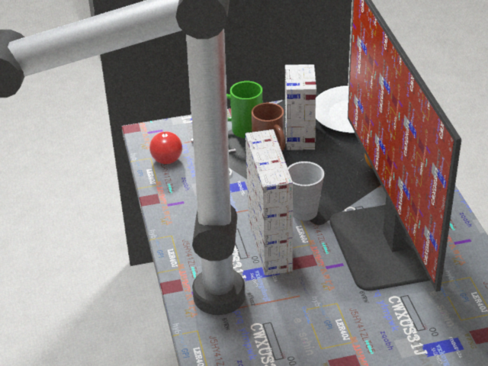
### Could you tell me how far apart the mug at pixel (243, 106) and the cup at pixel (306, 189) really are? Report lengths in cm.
about 32 centimeters

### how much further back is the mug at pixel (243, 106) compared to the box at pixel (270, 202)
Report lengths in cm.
about 40 centimeters

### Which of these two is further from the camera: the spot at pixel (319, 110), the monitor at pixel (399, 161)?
the spot at pixel (319, 110)

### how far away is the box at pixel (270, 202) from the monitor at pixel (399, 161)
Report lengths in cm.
about 24 centimeters

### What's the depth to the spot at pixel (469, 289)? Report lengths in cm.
about 181 centimeters

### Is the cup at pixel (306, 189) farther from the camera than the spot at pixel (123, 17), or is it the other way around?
the cup at pixel (306, 189)

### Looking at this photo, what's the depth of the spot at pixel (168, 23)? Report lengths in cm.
about 141 centimeters

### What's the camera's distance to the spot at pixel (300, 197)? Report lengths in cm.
about 192 centimeters

